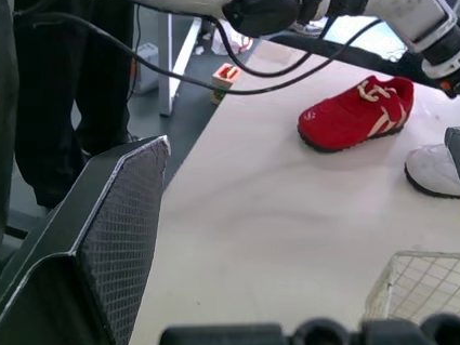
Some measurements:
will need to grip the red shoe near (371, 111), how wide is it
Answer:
7.2 cm
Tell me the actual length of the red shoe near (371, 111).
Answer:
15.6 cm
